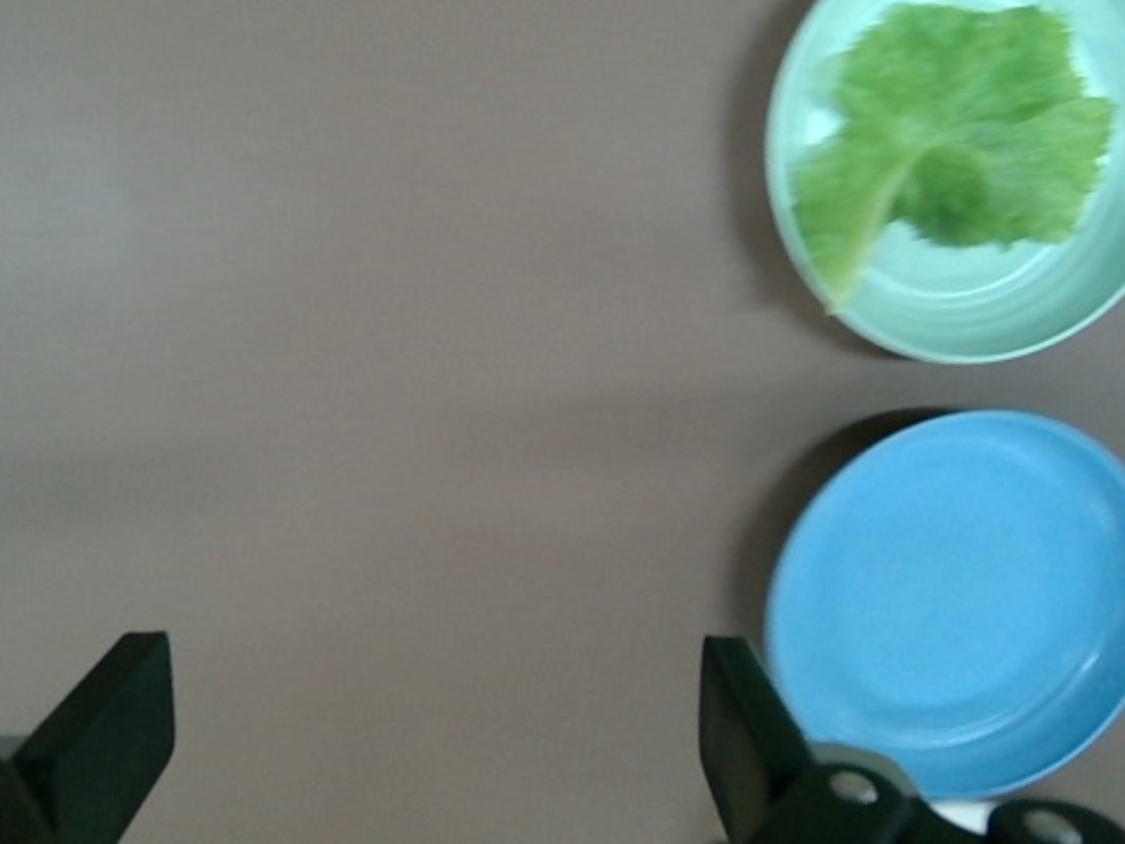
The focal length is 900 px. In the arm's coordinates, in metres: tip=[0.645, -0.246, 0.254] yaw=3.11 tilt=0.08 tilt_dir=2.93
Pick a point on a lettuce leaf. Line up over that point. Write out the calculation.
Lettuce leaf: at (973, 137)
Spot straight below the gripper: (426, 423)
Offset right in the picture ≈ 0.245 m
Offset up in the picture ≈ 0.127 m
Picture right, in the arm's axes = (cos(yaw), sin(yaw)) = (cos(3.11), sin(3.11)) = (-1.000, 0.032)
Picture up, in the arm's axes = (-sin(yaw), cos(yaw)) = (-0.032, -1.000)
Move = offset right × picture right + offset up × picture up = 0.245 × (-1.000, 0.032) + 0.127 × (-0.032, -1.000) = (-0.249, -0.119) m
Target = tip + move = (0.645, -0.246) + (-0.249, -0.119) = (0.396, -0.365) m
Distance to move = √((-0.249)² + (-0.119)²) = 0.276 m
Lined up before moving (within 0.02 m)? 0.276 ≥ 0.02, so no
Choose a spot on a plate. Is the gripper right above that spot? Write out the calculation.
Plate: at (966, 597)
Spot straight below the gripper: (426, 423)
Offset right in the picture ≈ 0.267 m
Offset up in the picture ≈ -0.096 m
Picture right, in the arm's axes = (cos(yaw), sin(yaw)) = (cos(3.11), sin(3.11)) = (-1.000, 0.032)
Picture up, in the arm's axes = (-sin(yaw), cos(yaw)) = (-0.032, -1.000)
Move = offset right × picture right + offset up × picture up = 0.267 × (-1.000, 0.032) + (-0.096) × (-0.032, -1.000) = (-0.264, 0.105) m
Target = tip + move = (0.645, -0.246) + (-0.264, 0.105) = (0.381, -0.141) m
Distance to move = √((-0.264)² + 0.105²) = 0.284 m
Lined up (within 0.02 m)? 0.284 ≥ 0.02, so no
